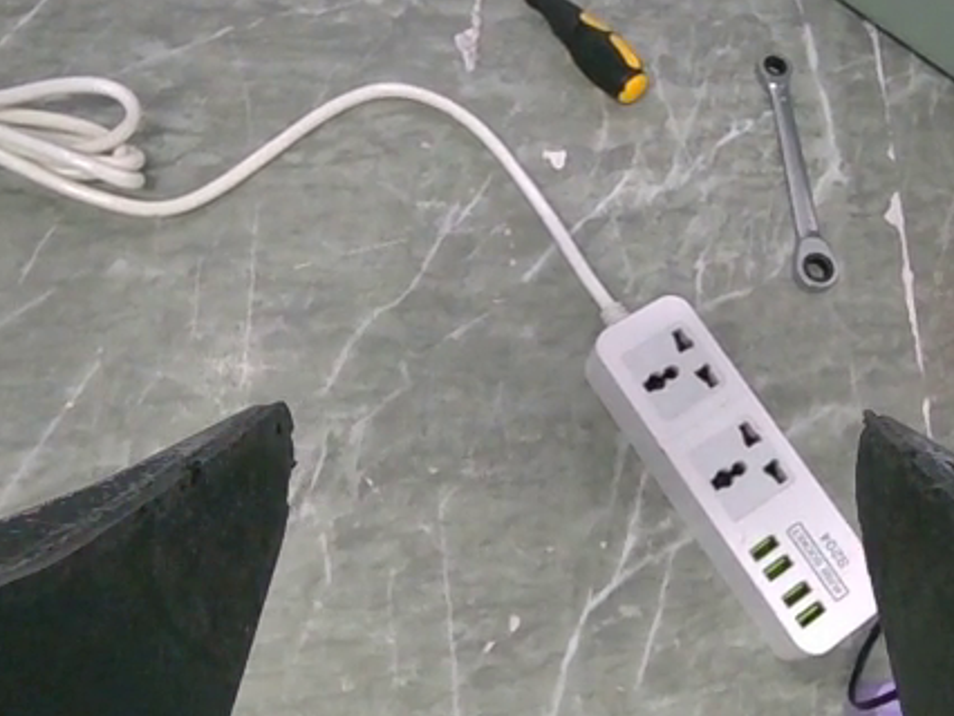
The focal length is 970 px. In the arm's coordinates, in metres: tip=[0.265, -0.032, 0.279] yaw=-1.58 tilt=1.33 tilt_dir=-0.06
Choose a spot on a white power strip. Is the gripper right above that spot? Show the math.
White power strip: at (775, 533)
Going straight down, the gripper lands at: (475, 638)
Gap right in the picture ~ 0.118 m
Gap up in the picture ~ 0.041 m
Picture right, in the arm's axes = (cos(yaw), sin(yaw)) = (cos(-1.58), sin(-1.58)) = (-0.009, -1.000)
Picture up, in the arm's axes = (-sin(yaw), cos(yaw)) = (1.000, -0.009)
Move = gap right * picture right + gap up * picture up = 0.118 * (-0.009, -1.000) + 0.041 * (1.000, -0.009) = (0.040, -0.118) m
New position = tip + move = (0.265, -0.032) + (0.040, -0.118) = (0.305, -0.150) m
Length of the move = sqrt(0.040**2 + (-0.118)**2) = 0.125 m
Lined up (within 0.02 m)? 0.125 >= 0.02, so no
